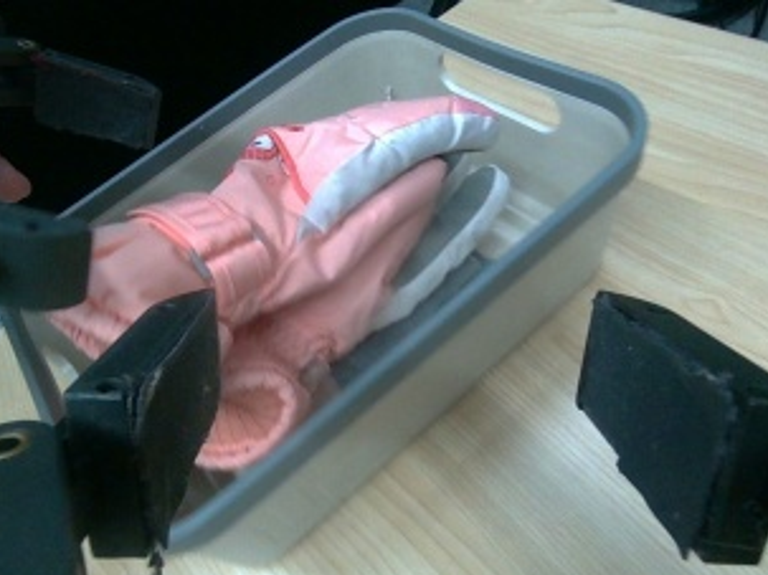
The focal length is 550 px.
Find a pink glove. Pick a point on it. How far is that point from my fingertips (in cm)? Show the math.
Where the fingertips would meet: pixel (389, 335), depth ~ 11.2 cm
Pink glove: pixel (252, 234), depth ~ 19.0 cm
Forward = object depth - fingertip depth = 19.0 - 11.2 = 7.8 cm
Right of the fingertips ~ -4.1 cm
Down from the fingertips ~ -3.0 cm
Distance = sqrt(forward**2 + right**2 + down**2) = sqrt(7.8**2 + (-4.1)**2 + (-3.0)**2) = 9.3 cm
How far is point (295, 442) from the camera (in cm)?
17.8
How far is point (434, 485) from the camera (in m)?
0.246
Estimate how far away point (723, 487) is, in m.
0.068
